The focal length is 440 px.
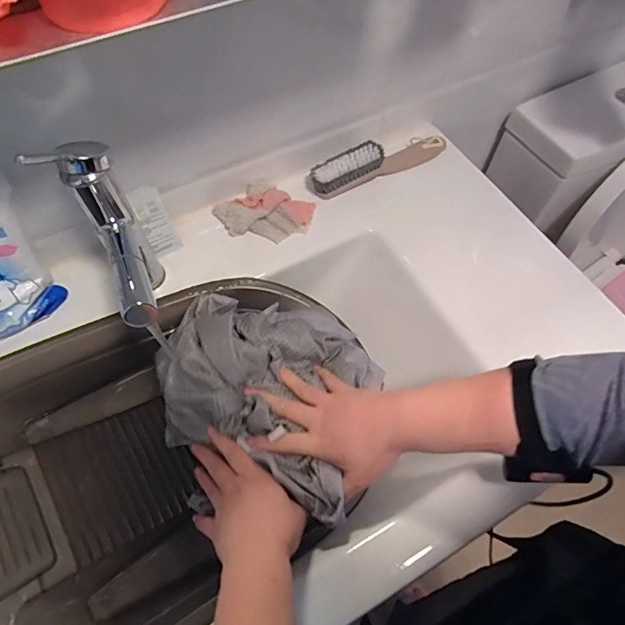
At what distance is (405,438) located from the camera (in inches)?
15.67

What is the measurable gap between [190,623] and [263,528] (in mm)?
159

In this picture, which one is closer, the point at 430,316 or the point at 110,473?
the point at 110,473

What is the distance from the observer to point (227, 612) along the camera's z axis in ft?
1.017

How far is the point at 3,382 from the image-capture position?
1.605 feet

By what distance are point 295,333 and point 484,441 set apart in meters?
0.235

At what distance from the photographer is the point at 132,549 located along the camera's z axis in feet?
1.486

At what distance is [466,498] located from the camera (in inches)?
17.45

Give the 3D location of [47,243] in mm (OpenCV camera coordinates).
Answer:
(-323, -84, 537)

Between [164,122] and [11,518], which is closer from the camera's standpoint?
[11,518]

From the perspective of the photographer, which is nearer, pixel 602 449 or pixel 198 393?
pixel 602 449

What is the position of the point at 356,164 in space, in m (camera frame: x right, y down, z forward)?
(0.060, -0.205, 0.611)

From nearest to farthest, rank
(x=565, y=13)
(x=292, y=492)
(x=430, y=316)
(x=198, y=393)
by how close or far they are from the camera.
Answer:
(x=292, y=492) < (x=198, y=393) < (x=430, y=316) < (x=565, y=13)

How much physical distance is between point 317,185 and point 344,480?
0.392 metres

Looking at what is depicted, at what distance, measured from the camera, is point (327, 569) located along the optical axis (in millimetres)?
432

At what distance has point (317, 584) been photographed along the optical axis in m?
0.423

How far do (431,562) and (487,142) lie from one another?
741 mm

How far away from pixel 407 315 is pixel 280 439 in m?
0.240

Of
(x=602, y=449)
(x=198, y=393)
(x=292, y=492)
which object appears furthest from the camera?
(x=198, y=393)

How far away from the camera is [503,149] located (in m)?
0.841

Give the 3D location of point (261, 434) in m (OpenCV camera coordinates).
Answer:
(-0.053, 0.128, 0.461)

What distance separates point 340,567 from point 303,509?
7.5cm

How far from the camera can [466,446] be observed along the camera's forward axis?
1.224 ft
